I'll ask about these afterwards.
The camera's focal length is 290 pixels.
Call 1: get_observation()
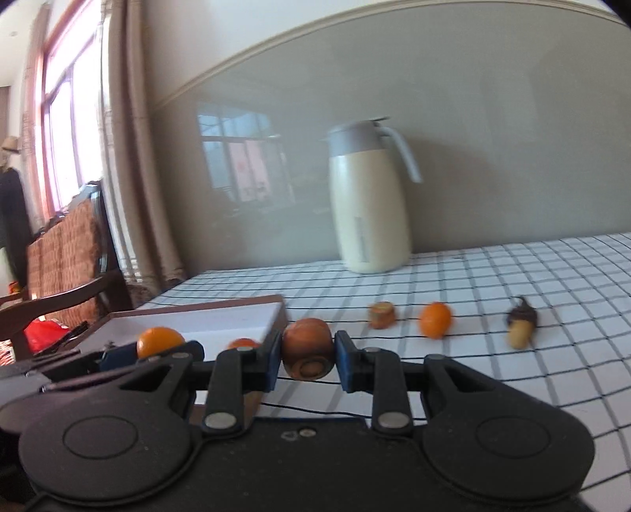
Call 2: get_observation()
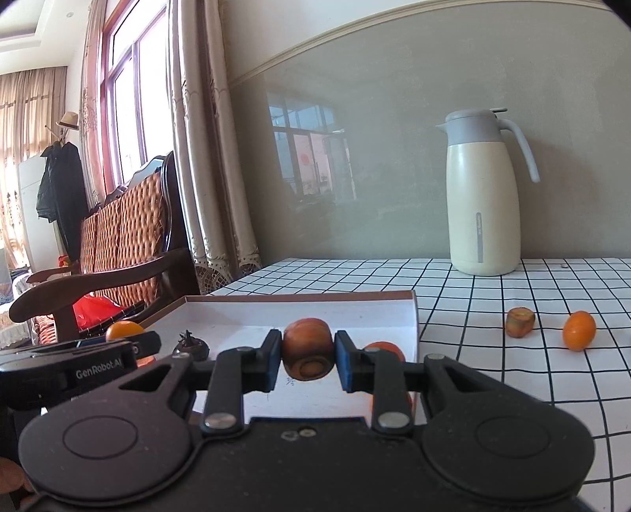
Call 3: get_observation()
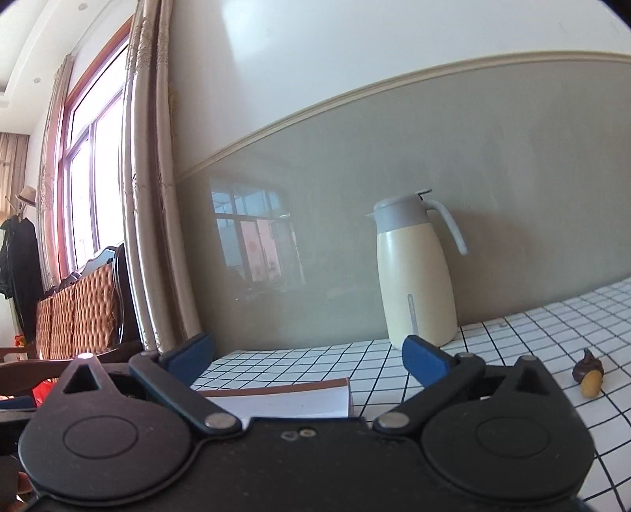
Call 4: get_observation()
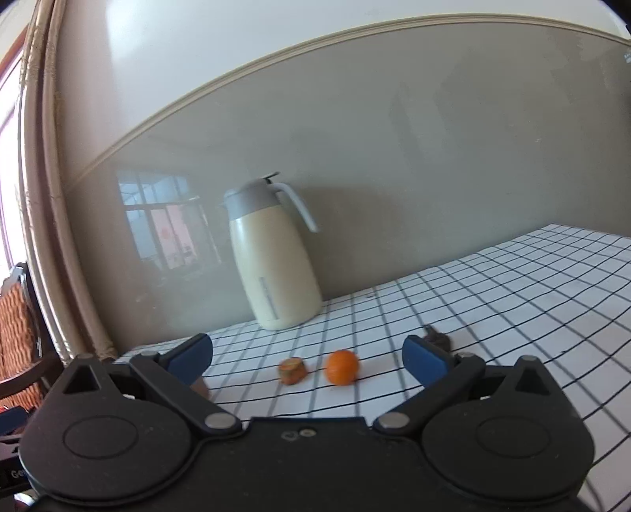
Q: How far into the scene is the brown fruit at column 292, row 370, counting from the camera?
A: 32.1 centimetres
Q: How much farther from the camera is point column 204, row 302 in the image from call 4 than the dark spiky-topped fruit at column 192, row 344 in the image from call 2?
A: 35.8 centimetres
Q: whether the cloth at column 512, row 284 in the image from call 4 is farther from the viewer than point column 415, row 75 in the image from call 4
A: No
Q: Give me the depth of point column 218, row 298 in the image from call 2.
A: 39.7 centimetres
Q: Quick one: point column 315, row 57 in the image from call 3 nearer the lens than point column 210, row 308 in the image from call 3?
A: Yes
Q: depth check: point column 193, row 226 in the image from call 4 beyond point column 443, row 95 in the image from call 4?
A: Yes
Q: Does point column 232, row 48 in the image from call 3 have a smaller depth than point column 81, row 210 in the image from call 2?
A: Yes
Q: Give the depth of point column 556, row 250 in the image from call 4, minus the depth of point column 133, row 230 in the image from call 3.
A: -34.4 centimetres
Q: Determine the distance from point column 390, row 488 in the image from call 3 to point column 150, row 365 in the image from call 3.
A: 7.7 centimetres
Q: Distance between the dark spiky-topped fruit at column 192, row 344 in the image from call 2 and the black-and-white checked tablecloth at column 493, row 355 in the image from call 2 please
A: 31.0 centimetres
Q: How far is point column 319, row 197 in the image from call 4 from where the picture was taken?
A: 58.1 centimetres
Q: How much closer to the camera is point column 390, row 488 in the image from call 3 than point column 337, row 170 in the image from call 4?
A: 52.9 centimetres
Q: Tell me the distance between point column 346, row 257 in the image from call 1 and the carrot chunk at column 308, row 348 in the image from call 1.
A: 41.5 centimetres
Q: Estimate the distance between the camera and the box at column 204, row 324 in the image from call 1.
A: 39.8 centimetres
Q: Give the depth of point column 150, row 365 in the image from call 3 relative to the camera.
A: 8.0 centimetres
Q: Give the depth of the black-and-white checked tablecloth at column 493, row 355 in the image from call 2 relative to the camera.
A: 22.9 centimetres
